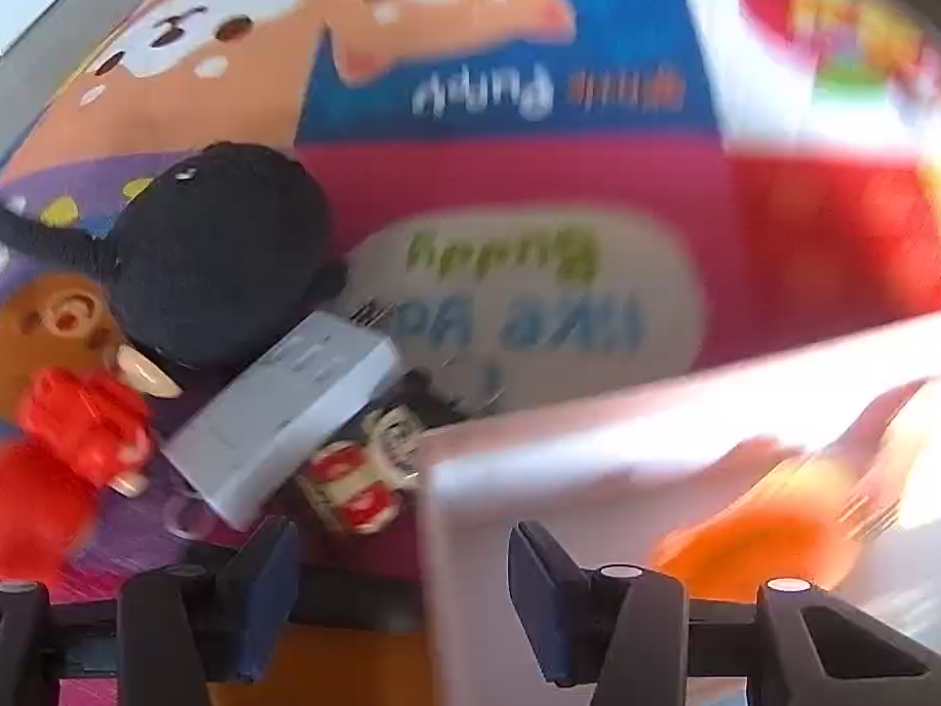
Measured end to end, the white flat box is approximately 0.074m.
The range from the camera to the plush is 0.249m.
